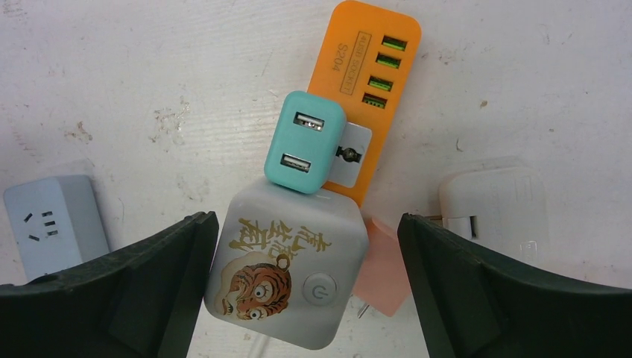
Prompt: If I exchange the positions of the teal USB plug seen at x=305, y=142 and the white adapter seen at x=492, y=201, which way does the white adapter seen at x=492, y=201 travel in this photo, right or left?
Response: left

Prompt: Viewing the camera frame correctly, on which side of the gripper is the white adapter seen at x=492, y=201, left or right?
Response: right

